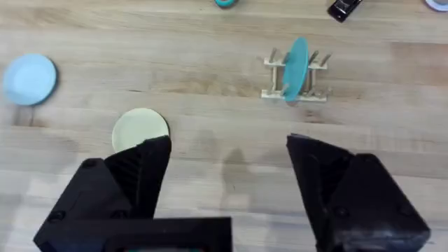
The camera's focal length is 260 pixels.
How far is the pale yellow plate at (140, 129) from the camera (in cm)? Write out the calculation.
Physical size: about 11.1 cm
Opposite edges: (111, 135), (163, 118)
Size in the image = sqrt((163 - 111)^2 + (135 - 118)^2) = 55 px
Depth = focal length * physical size / size in the image = 260 * 11.1 / 55 = 52.5 cm
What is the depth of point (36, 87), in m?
0.544
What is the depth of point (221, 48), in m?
0.545
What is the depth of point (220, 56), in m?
0.542
